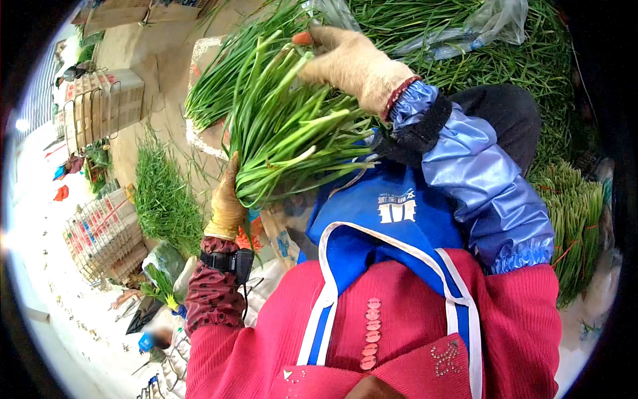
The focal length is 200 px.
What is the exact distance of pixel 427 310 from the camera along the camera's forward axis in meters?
0.14

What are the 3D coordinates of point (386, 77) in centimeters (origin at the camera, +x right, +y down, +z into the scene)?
(6.2, -11.5, 15.1)

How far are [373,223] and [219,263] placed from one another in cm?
28.1

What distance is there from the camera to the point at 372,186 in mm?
304

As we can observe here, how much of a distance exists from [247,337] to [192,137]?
74.2cm

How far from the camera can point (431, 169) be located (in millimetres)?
188

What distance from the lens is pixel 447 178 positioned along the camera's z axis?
176 mm

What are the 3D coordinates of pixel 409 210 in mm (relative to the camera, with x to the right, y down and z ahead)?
(116, 7, 239)

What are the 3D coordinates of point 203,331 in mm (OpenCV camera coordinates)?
(-176, 195, 232)

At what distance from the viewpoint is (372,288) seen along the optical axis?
0.17 meters

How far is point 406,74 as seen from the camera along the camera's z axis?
153mm

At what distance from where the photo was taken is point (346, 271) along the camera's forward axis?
164mm

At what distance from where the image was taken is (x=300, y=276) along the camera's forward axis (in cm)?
22.1

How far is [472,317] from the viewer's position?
10.1cm
